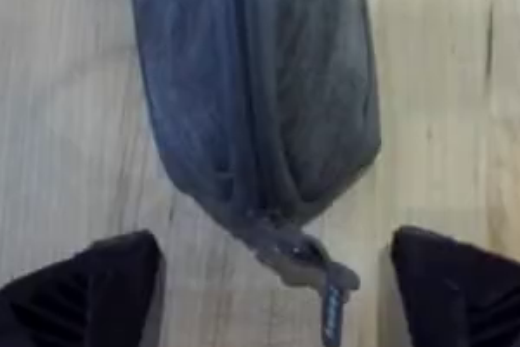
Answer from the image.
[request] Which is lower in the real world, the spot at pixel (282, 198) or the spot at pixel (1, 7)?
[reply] the spot at pixel (1, 7)
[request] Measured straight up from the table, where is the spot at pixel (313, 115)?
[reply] roughly 0.062 metres
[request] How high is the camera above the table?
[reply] roughly 0.223 metres
